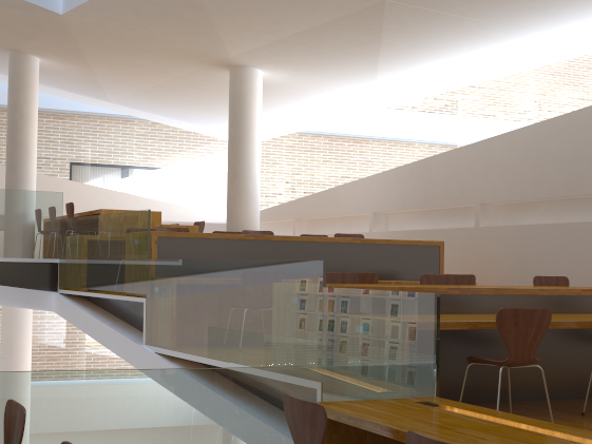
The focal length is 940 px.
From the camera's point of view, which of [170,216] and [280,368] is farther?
[170,216]

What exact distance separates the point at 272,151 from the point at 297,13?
619 cm

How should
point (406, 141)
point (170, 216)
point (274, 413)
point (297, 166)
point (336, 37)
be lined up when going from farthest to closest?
1. point (170, 216)
2. point (297, 166)
3. point (406, 141)
4. point (336, 37)
5. point (274, 413)

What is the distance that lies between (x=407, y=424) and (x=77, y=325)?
20.9 feet

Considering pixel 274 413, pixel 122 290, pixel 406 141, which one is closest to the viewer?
pixel 274 413

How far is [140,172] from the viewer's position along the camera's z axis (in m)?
15.9

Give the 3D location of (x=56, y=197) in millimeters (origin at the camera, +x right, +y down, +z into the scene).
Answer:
(-2732, -278, 10514)

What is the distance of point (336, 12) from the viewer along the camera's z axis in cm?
927

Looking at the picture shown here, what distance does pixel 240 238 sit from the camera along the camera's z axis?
877cm

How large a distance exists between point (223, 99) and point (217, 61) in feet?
6.96

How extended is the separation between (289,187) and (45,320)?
4.54 metres

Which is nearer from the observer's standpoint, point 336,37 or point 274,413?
point 274,413

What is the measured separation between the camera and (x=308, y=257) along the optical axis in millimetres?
9110

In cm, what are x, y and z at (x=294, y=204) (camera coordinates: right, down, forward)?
(-2, -28, 1448)

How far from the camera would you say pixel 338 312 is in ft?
19.0

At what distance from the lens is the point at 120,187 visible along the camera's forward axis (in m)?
15.7

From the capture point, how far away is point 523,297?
668 centimetres

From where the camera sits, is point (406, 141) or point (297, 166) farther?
point (297, 166)

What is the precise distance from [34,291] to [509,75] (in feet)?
18.9

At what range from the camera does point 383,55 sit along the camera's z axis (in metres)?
10.7

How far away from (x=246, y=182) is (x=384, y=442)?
7405 millimetres

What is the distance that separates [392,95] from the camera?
12.4 metres

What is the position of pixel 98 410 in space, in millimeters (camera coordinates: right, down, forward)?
(-915, 877, 4277)
